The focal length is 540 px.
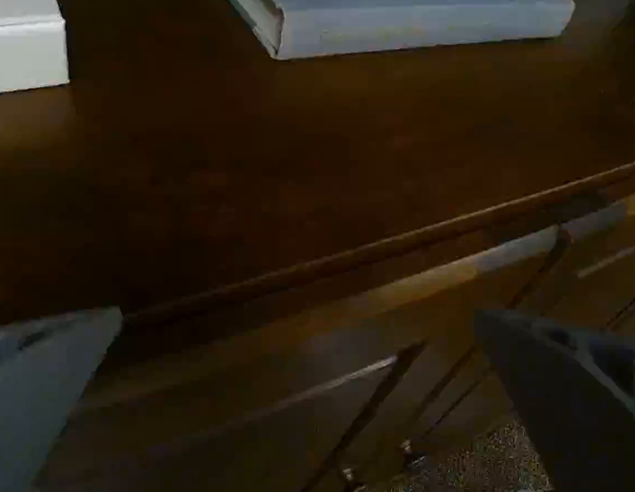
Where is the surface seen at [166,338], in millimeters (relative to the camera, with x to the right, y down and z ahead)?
(-48, 31, 175)

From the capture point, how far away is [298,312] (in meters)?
0.19

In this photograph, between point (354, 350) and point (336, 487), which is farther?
point (336, 487)

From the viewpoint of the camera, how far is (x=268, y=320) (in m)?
0.19

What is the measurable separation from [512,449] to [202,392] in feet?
3.20

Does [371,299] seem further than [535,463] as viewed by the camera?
No

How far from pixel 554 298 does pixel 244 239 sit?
0.23 m

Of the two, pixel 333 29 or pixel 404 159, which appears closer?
pixel 404 159

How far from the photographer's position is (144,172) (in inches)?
8.31

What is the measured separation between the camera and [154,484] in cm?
27.5

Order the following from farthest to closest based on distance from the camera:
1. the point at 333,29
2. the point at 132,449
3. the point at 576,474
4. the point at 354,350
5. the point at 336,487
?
the point at 336,487 > the point at 333,29 > the point at 354,350 > the point at 132,449 > the point at 576,474

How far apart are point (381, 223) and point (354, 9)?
0.13 meters

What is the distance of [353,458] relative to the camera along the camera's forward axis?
1.447ft

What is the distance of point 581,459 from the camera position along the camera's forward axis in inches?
3.21

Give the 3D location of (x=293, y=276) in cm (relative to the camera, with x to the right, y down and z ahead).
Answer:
(-0.8, 1.2, 20.0)

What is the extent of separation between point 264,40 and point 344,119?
2.70 inches

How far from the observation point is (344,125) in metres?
0.26

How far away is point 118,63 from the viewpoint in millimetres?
250

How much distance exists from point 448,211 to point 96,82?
173 millimetres

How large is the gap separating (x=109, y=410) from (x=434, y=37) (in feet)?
0.91

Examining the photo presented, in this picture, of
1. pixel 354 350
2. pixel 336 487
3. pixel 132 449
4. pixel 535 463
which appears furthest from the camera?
pixel 535 463

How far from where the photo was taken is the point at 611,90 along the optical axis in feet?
1.16

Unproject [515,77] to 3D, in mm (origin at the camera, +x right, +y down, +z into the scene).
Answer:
(128, -105, 332)
